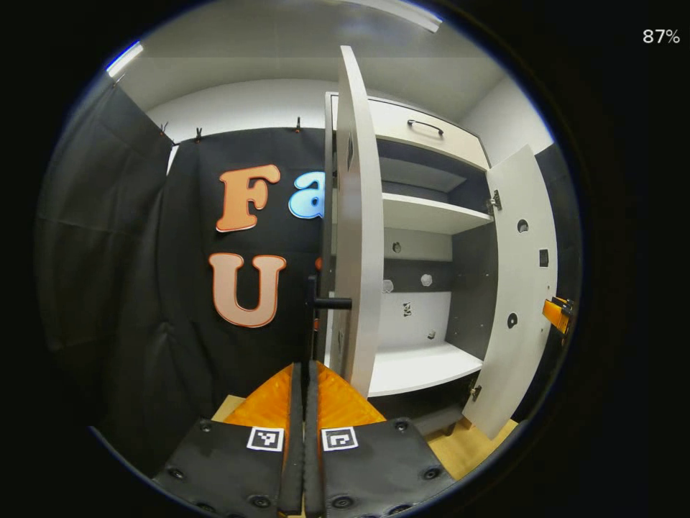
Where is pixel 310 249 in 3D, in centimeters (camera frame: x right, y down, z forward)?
(-14.9, -4.8, 97.8)

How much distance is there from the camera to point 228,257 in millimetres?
981

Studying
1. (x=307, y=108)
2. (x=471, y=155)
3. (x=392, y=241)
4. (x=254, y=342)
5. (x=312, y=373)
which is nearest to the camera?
(x=312, y=373)

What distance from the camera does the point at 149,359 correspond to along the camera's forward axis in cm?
79.7

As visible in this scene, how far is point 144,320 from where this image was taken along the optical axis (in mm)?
856

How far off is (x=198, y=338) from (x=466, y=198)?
4.748 ft

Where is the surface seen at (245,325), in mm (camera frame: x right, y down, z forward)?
(-461, 362, 970)

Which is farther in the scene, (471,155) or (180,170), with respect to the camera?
(180,170)

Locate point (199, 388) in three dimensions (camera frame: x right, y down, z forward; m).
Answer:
(-0.817, 0.888, 0.949)

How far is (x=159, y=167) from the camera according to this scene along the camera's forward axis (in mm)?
1003

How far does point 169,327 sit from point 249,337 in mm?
525

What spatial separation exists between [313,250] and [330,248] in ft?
1.842

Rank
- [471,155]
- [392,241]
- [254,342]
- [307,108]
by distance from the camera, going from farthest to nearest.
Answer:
1. [307,108]
2. [254,342]
3. [392,241]
4. [471,155]

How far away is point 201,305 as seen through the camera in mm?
991

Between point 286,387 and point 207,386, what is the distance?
1.365 metres

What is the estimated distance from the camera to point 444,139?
0.443 metres

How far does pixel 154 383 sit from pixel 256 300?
34.91 inches

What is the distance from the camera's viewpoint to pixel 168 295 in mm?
980

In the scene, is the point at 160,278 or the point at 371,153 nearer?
the point at 371,153

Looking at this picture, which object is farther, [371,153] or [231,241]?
[231,241]

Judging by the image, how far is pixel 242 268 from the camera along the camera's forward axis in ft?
3.206

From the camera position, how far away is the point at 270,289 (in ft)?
3.169

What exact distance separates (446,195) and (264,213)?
0.787 m
